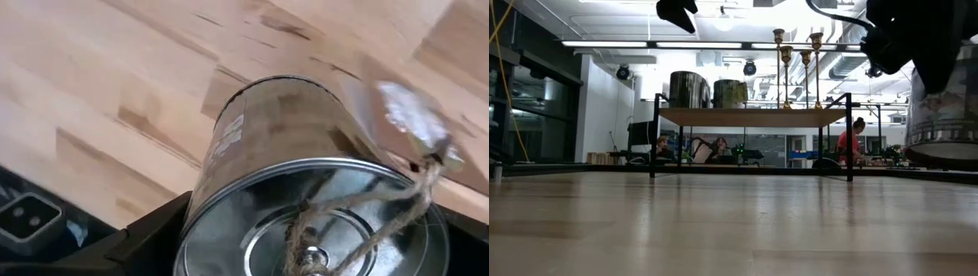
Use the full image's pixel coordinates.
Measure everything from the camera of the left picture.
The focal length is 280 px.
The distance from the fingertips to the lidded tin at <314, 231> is 0.036 m.
